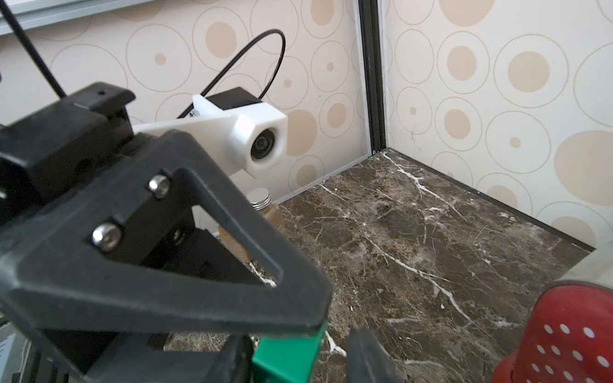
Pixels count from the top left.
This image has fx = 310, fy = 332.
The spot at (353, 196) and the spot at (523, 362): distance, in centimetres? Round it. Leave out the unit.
40
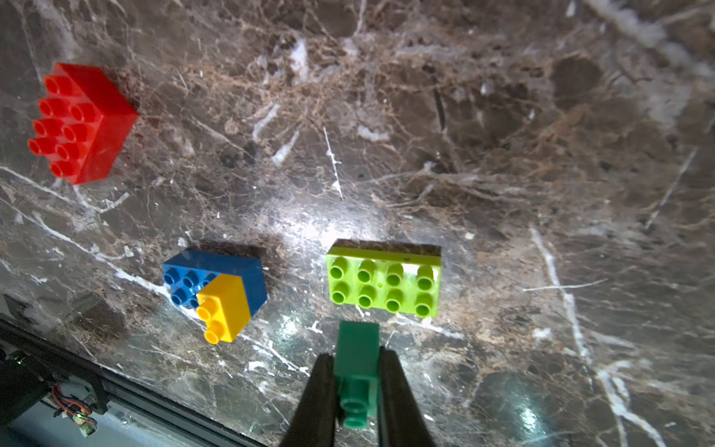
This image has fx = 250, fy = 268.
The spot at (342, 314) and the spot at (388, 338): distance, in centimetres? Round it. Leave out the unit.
3
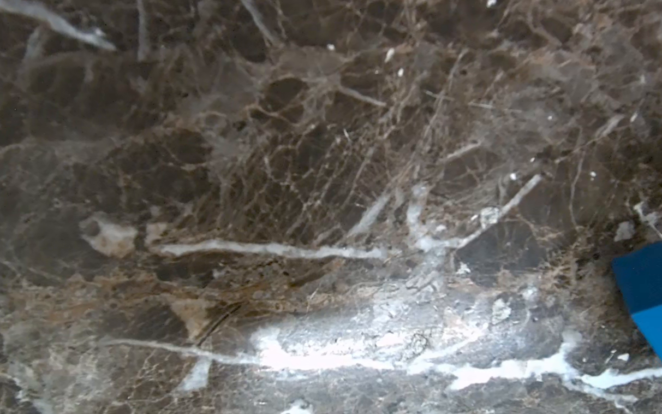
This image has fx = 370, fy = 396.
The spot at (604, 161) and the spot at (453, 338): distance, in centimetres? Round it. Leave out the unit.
9
